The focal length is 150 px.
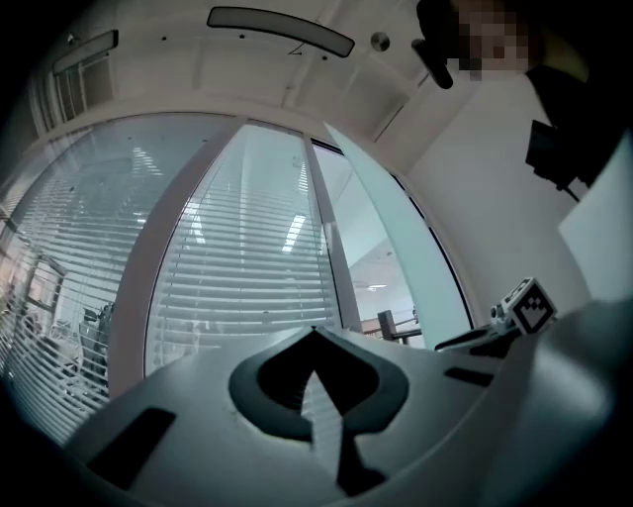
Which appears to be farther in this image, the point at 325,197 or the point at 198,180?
the point at 325,197

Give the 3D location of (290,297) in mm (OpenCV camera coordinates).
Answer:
(-54, 97, 314)

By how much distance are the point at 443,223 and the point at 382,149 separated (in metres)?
1.609

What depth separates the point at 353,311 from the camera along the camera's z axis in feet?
1.101

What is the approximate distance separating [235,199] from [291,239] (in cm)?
20.1

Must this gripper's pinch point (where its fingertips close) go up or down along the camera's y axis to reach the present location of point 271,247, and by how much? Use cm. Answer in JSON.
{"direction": "up", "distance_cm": 6.7}

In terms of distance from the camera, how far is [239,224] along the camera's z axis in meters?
0.352

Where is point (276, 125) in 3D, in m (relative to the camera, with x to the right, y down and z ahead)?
(-0.264, -0.872, 0.818)

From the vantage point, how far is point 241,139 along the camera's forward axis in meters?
0.575

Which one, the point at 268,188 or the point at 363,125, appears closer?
the point at 268,188

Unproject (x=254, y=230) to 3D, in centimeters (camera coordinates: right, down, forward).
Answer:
(-15.4, -5.8, 36.2)

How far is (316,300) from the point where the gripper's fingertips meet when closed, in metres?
0.232

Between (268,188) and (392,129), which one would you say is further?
(392,129)

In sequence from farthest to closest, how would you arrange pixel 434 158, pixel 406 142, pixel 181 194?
pixel 406 142, pixel 434 158, pixel 181 194

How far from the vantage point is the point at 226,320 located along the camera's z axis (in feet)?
0.783

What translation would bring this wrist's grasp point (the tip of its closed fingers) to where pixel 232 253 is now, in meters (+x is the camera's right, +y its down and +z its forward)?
(-0.191, -0.051, 0.197)

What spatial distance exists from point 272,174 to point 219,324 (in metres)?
0.508

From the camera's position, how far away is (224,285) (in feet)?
0.877

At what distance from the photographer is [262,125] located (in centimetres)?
76.5

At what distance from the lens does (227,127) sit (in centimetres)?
58.2

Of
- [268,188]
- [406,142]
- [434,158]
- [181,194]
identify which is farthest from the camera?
[406,142]

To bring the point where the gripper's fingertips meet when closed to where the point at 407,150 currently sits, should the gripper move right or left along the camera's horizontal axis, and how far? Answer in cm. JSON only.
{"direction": "right", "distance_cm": 124.5}

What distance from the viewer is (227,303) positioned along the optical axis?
25.5cm

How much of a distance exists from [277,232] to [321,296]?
0.202 m

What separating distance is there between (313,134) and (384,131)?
1821mm

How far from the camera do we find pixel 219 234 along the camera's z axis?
314 millimetres

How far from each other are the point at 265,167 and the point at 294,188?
151 mm
